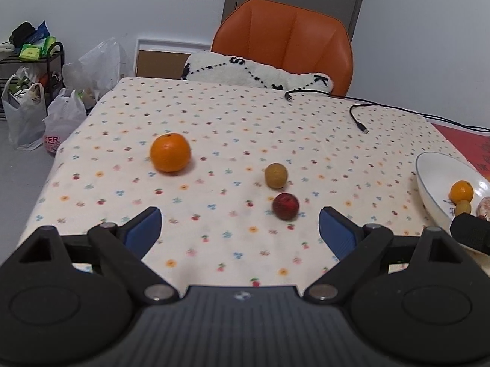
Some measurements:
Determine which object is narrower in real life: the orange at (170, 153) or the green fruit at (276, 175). the green fruit
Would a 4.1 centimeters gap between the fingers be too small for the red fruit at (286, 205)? no
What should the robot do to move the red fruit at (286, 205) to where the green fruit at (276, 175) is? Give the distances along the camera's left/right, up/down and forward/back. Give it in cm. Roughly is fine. left: 0 centimeters; up: 2 centimeters; forward: 4 centimeters
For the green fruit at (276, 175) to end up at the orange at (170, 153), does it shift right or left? left
